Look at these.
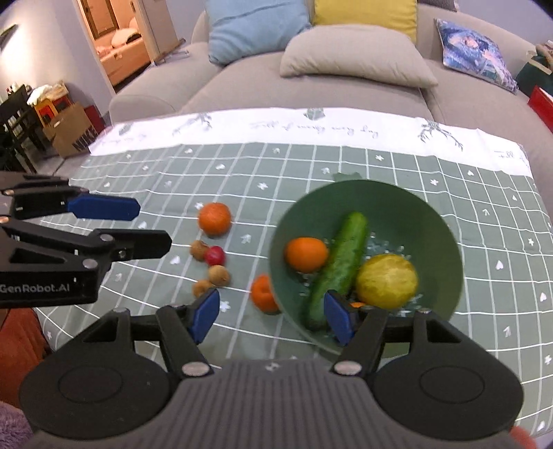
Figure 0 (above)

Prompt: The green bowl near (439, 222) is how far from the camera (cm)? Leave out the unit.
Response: 24.3

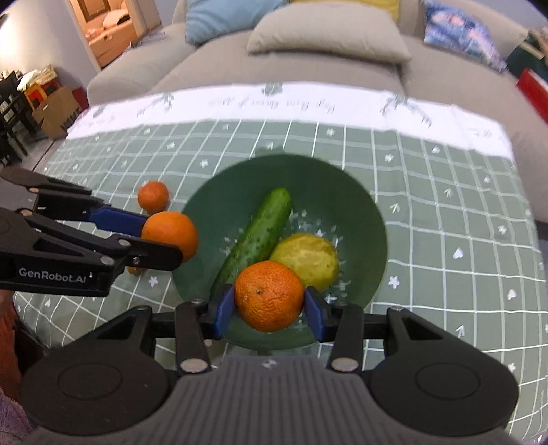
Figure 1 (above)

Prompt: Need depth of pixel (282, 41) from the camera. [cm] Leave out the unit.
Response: 55.4

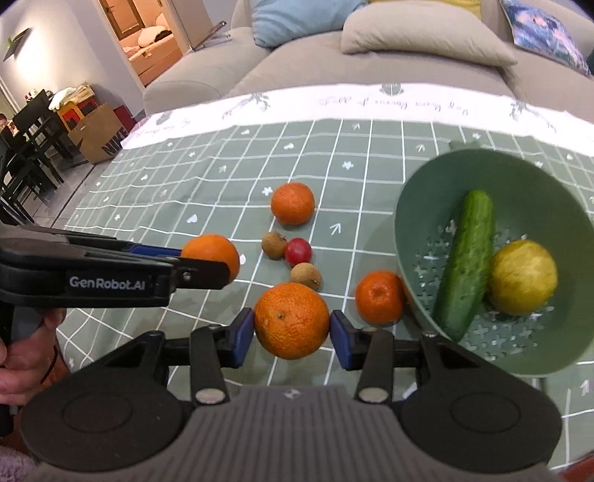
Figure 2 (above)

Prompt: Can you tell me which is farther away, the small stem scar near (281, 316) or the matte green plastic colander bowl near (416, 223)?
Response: matte green plastic colander bowl

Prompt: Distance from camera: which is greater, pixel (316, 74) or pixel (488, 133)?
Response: pixel (316, 74)

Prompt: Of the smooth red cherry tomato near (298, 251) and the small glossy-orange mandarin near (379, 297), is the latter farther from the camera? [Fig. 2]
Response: No.

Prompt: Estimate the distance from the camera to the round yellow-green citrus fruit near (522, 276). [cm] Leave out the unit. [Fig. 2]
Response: 15.7

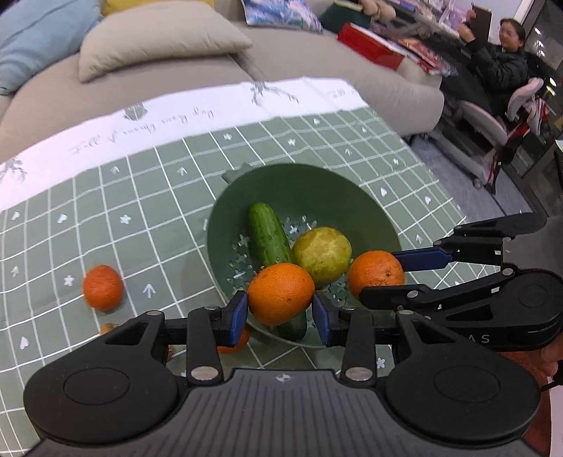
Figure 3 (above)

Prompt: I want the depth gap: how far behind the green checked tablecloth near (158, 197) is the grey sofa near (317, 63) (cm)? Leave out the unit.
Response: 35.0

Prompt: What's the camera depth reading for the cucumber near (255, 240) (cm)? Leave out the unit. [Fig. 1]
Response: 25.3

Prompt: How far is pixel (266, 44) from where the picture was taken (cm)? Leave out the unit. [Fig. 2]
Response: 81.0

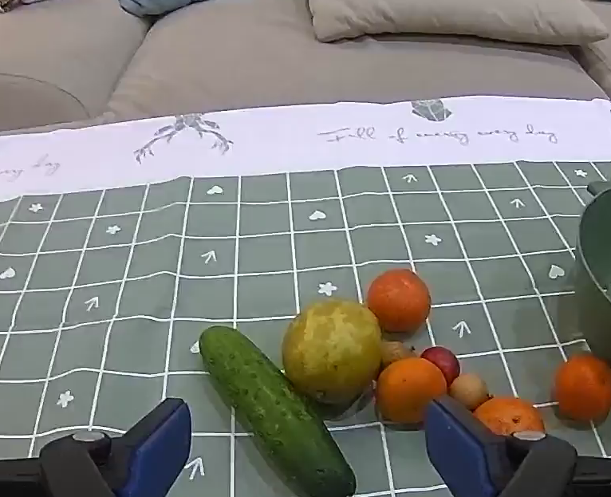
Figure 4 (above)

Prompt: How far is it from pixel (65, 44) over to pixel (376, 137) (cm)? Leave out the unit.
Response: 52.0

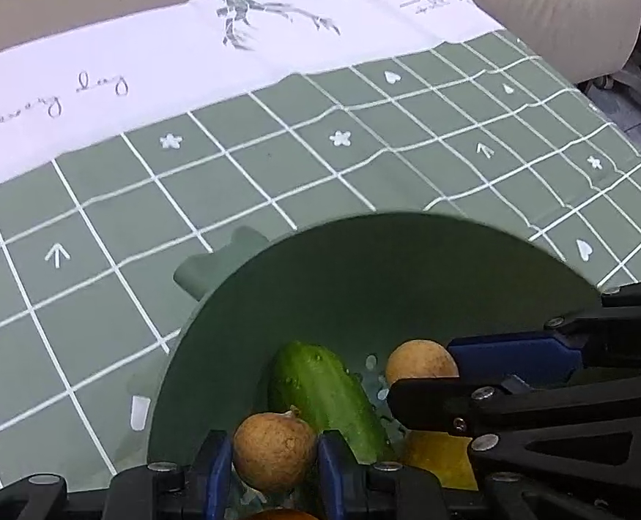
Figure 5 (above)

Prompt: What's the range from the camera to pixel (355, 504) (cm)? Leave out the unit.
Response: 10.1

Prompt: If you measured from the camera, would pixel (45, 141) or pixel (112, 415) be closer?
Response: pixel (112, 415)

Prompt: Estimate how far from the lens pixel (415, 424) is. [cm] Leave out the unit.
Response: 17.6

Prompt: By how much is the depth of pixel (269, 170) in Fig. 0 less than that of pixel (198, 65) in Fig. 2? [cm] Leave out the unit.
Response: 24.6

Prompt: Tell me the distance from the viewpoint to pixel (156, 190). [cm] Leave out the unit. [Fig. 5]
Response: 29.9

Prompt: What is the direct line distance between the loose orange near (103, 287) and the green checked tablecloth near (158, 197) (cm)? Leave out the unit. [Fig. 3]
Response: 14.9

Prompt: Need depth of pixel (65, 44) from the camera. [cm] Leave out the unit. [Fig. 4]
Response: 82.9

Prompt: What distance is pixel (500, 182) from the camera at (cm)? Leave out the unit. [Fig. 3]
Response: 149.2

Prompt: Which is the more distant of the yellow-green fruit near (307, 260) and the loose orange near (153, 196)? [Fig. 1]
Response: loose orange

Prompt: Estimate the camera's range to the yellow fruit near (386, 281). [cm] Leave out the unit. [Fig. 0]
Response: 23.3

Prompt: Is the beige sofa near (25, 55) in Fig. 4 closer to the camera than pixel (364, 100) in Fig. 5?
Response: No.

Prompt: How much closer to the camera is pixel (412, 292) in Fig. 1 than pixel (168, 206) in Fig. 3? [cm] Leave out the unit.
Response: 6.2

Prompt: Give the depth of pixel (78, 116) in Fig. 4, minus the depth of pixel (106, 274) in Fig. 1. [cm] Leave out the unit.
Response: 67.7

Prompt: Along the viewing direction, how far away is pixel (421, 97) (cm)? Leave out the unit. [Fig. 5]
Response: 40.6

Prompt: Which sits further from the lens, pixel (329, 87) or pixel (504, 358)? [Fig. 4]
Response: pixel (329, 87)

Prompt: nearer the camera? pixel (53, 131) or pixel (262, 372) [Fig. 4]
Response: pixel (262, 372)

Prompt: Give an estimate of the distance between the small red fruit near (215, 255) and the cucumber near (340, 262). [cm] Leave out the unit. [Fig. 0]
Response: 15.8

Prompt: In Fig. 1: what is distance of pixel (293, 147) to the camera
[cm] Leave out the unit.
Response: 39.0

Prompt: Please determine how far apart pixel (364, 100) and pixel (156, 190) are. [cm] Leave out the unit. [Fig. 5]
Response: 17.1

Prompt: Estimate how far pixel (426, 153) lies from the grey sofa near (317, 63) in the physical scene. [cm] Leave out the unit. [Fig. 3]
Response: 99.4

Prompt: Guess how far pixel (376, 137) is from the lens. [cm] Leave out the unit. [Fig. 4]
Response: 64.9

